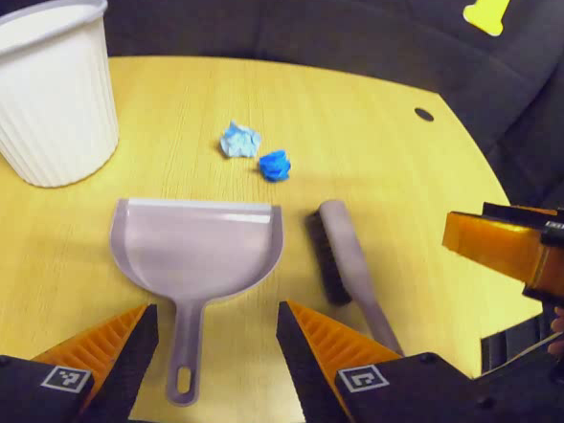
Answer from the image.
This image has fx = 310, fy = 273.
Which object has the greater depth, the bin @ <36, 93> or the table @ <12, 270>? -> The table is further away.
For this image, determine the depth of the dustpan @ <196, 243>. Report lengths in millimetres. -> The dustpan @ <196, 243> sits about 348 mm away.
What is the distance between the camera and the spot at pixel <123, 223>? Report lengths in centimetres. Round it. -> About 33 cm.
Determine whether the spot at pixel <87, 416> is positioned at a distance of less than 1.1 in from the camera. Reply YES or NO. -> NO.
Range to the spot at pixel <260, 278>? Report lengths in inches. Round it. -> Approximately 13 in.
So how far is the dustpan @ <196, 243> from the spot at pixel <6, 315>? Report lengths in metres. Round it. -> Best guess: 0.27 m.
